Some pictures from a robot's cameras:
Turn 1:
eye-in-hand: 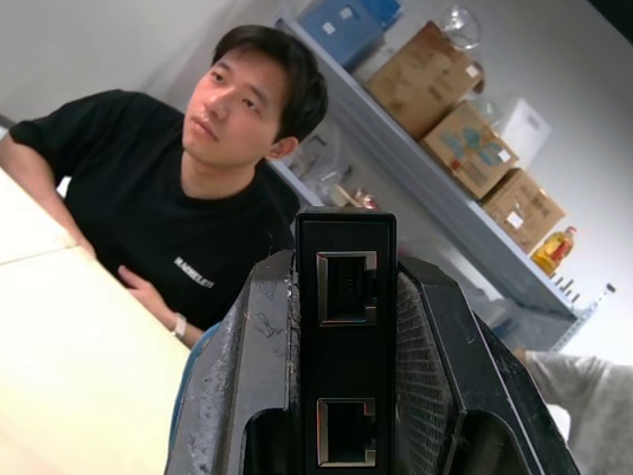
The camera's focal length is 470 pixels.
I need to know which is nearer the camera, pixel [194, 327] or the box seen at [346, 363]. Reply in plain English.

From the camera's viewpoint, the closer of pixel [194, 327] and the box seen at [346, 363] is the box seen at [346, 363].

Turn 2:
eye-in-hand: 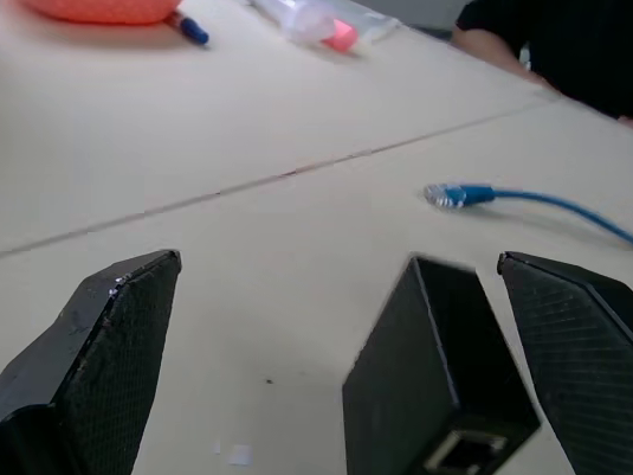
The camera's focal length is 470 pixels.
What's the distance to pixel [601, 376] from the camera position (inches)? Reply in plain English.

Relative to the camera, pixel [601, 376] sits at a depth of 2.7 in.

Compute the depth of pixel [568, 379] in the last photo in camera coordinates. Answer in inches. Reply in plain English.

Along the camera's viewing axis, pixel [568, 379] in the last photo is 3.1 in out.

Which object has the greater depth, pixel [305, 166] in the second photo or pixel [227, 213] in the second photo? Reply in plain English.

Of pixel [305, 166] in the second photo and pixel [227, 213] in the second photo, the camera is farther from pixel [305, 166] in the second photo.

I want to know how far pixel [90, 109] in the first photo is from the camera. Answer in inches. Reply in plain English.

The distance between the camera and pixel [90, 109] in the first photo comes out to 32.2 in.

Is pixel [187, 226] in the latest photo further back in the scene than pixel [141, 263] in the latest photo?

yes

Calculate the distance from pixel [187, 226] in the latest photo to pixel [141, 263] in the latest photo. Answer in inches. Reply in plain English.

Straight-line distance, pixel [187, 226] in the latest photo to pixel [141, 263] in the latest photo: 3.7 in.

